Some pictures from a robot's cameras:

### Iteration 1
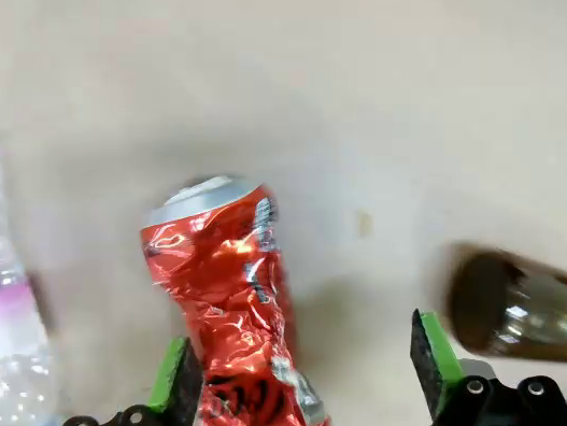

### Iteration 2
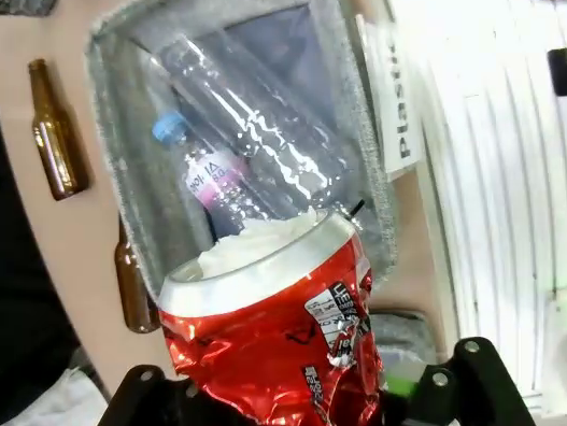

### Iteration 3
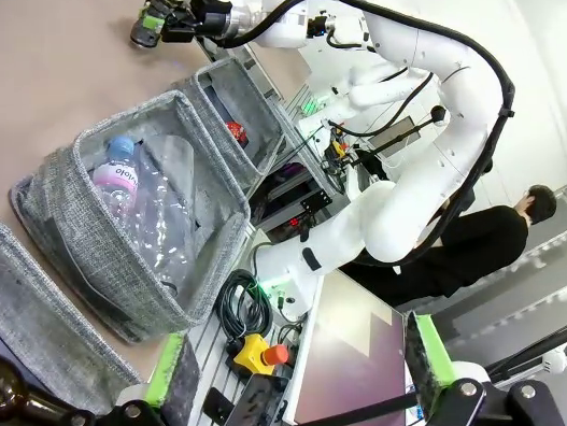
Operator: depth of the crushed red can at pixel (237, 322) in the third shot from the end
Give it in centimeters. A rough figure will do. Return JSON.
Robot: {"result_cm": 15}
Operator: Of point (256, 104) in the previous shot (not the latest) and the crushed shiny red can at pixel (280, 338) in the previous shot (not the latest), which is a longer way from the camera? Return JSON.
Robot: {"result": "point (256, 104) in the previous shot (not the latest)"}
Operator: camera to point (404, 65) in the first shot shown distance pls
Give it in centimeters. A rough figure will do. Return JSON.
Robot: {"result_cm": 20}
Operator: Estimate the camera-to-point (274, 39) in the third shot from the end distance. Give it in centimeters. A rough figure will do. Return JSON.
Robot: {"result_cm": 19}
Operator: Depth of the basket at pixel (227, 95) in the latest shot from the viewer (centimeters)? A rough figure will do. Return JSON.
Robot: {"result_cm": 88}
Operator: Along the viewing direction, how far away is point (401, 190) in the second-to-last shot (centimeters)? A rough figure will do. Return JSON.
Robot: {"result_cm": 35}
